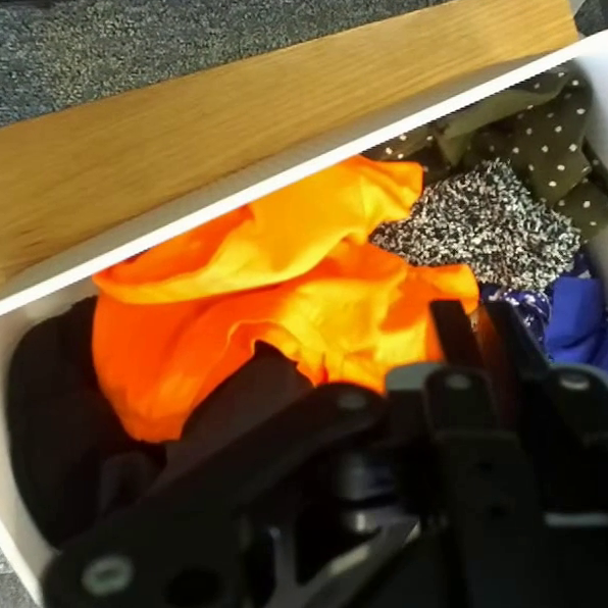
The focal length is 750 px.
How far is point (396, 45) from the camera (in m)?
0.505
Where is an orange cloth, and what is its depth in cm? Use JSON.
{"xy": [275, 275], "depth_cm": 38.9}
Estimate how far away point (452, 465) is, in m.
0.097
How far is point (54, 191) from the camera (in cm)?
48.0
